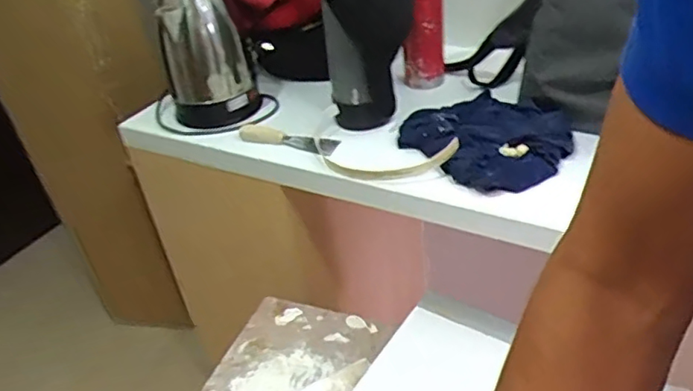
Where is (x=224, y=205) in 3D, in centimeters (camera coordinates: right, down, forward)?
(-23.7, 2.0, 114.2)

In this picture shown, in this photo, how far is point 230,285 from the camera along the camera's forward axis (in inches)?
52.91

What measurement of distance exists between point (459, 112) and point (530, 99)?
106 mm

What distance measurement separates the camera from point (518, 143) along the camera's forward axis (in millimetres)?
802

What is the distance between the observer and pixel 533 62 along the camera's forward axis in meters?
0.79

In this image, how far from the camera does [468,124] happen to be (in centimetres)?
83.4

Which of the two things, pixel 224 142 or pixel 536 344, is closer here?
pixel 536 344

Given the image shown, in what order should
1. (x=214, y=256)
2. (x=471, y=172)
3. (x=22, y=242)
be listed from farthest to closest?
(x=22, y=242) → (x=214, y=256) → (x=471, y=172)

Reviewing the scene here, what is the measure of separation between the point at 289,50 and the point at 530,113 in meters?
0.48

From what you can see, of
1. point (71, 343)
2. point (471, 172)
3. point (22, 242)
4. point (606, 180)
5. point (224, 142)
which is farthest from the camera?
point (22, 242)

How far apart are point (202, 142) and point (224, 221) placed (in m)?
0.25

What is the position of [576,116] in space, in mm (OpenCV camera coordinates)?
(320, -110, 817)

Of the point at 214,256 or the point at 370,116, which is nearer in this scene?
the point at 370,116

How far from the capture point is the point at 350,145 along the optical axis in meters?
0.91

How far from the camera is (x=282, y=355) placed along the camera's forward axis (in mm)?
841

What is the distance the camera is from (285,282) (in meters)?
1.37

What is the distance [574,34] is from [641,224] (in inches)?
21.67

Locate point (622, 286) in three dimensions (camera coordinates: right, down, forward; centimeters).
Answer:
(14.2, 4.7, 30.3)

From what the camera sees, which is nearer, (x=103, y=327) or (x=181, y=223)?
(x=181, y=223)

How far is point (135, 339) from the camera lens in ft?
5.59

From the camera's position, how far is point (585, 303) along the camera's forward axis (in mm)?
308

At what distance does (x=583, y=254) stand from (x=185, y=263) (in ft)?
3.53

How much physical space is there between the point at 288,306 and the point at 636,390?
25.89 inches
